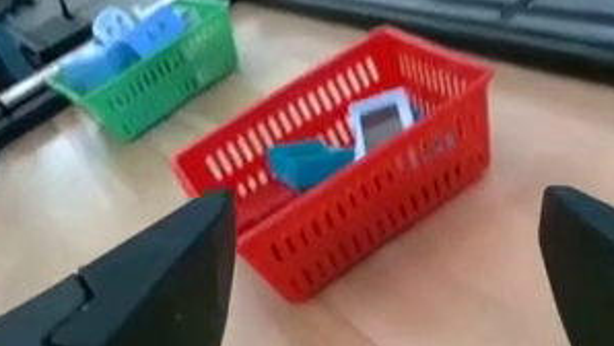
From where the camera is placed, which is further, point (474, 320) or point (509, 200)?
point (509, 200)

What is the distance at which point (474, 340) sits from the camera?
27.2 centimetres

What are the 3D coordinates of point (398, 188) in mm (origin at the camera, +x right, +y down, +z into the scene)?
(44, 7, 320)

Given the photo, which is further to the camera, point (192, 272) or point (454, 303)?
point (454, 303)

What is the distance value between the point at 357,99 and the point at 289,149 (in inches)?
2.05

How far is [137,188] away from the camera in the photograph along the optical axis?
498 mm

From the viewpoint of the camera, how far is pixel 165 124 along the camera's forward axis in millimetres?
569

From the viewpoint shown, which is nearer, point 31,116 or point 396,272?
point 396,272

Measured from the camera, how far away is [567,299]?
97mm

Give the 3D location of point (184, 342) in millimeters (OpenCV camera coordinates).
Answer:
(-15, 20, 84)

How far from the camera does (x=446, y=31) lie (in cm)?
46.2

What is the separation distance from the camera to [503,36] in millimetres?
421

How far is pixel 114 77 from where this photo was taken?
0.544 metres

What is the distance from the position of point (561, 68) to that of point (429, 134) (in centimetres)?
12.6

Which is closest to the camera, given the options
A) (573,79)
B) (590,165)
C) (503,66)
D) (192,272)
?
(192,272)

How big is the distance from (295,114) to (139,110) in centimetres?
20.9

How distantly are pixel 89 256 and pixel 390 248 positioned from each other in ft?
0.707

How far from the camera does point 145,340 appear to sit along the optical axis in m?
0.071

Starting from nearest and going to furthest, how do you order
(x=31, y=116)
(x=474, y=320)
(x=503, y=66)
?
(x=474, y=320) → (x=503, y=66) → (x=31, y=116)

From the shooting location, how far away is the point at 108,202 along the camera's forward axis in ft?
1.635

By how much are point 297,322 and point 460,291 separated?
0.078 meters

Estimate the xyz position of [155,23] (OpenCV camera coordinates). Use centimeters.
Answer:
(-12.5, -12.5, 55.2)
